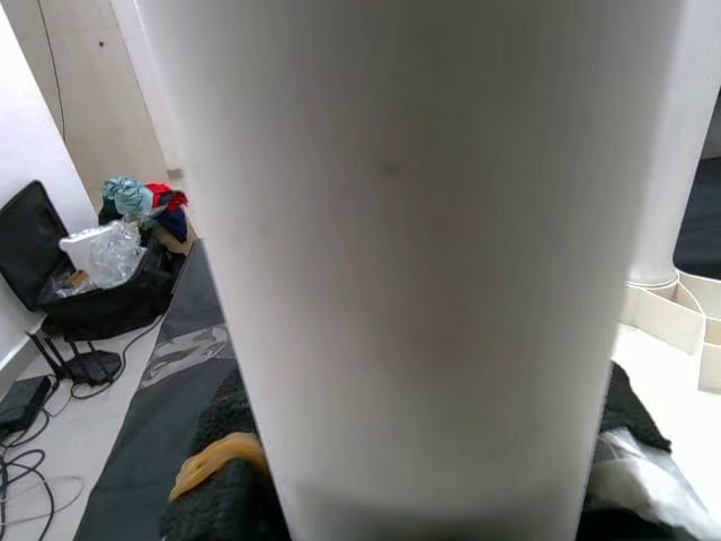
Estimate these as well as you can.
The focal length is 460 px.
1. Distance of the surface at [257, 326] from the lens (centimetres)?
I'd say 6.0 cm.
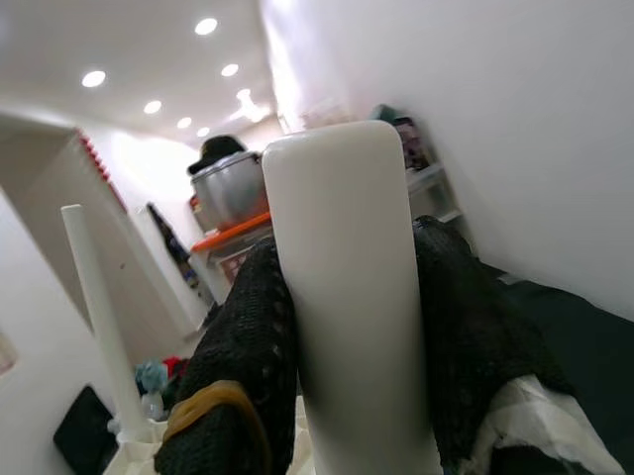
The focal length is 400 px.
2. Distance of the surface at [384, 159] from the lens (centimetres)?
I'd say 6.9 cm.
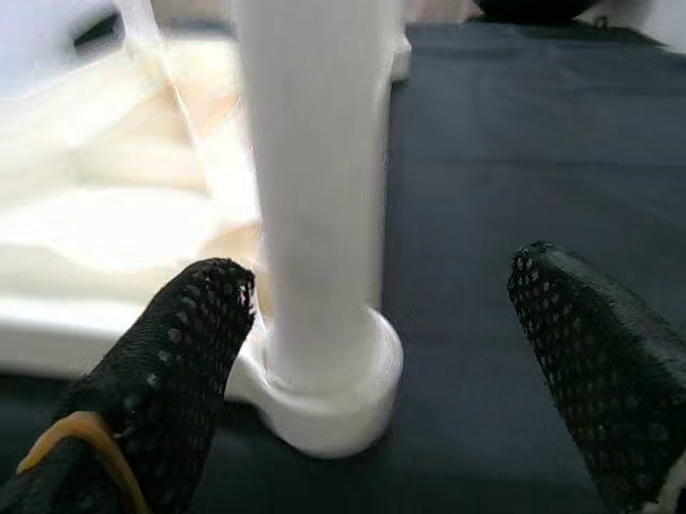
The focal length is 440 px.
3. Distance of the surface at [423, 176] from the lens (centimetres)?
I'd say 32.8 cm.
